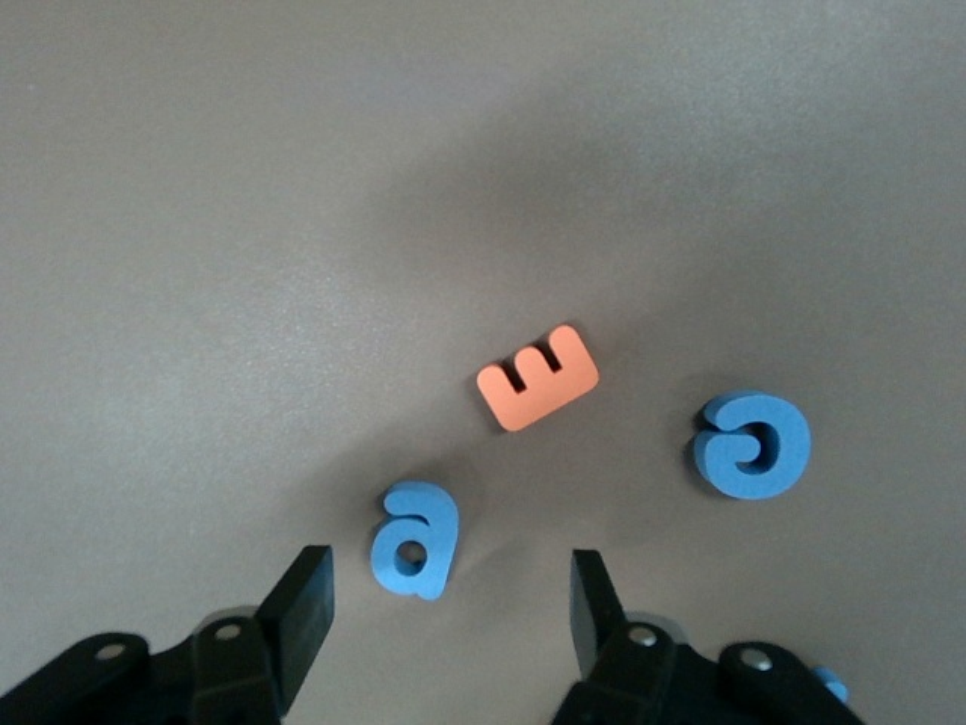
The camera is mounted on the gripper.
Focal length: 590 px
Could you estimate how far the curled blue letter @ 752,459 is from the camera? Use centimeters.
17.8

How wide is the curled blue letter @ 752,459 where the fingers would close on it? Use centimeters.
3.1

